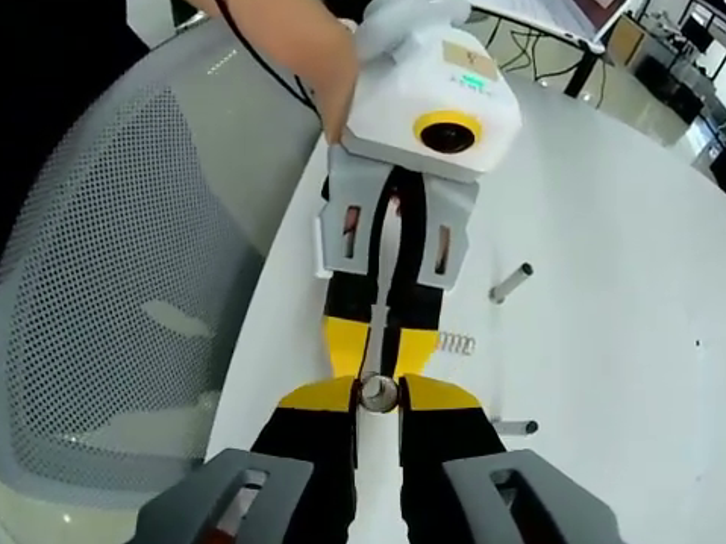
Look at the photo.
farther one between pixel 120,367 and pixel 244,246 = Pixel 244,246
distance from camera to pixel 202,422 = 9.3 in
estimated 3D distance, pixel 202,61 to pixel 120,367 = 9.7 in
